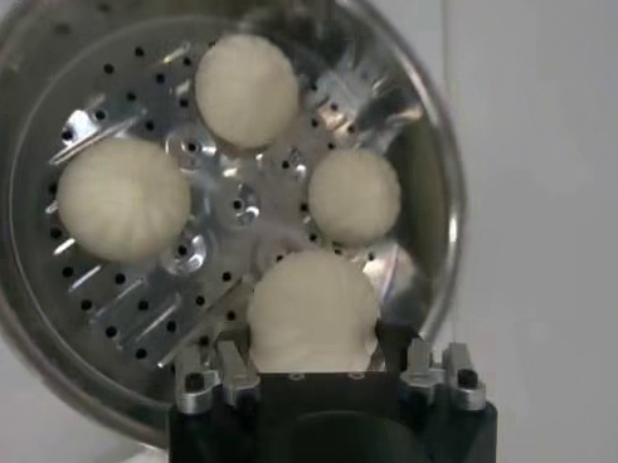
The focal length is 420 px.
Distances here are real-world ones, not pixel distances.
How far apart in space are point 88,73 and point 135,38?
0.137ft

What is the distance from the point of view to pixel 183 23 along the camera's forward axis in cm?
30.0

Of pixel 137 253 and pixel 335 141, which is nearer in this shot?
pixel 137 253

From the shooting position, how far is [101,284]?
25.7cm

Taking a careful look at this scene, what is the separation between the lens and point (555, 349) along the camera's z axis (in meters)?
0.437

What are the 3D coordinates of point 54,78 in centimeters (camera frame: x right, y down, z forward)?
(-16.0, -9.6, 25.6)

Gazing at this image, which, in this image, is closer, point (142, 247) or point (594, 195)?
point (142, 247)

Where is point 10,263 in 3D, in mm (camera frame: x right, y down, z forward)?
(-164, 18, 221)

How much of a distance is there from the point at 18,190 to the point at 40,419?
0.234 m

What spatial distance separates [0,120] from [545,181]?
0.500 m

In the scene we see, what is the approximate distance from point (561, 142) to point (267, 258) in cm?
36.6

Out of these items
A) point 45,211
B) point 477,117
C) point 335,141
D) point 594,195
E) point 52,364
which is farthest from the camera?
point 477,117

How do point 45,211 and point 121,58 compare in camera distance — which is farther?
point 121,58

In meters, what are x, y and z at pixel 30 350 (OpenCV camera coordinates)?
(-0.127, 0.054, 0.183)

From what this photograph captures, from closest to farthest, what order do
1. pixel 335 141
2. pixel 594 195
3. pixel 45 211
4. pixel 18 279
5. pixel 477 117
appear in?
pixel 18 279 → pixel 45 211 → pixel 335 141 → pixel 594 195 → pixel 477 117

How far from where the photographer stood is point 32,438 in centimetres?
35.0

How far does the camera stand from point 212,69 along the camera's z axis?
0.913 ft

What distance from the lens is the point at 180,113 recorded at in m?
0.295

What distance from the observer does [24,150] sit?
0.243 m

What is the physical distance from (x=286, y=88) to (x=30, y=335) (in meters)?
0.212

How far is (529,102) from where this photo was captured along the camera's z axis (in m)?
0.498

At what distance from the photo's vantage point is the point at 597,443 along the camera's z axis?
0.432 metres

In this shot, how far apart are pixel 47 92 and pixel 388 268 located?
0.256 meters
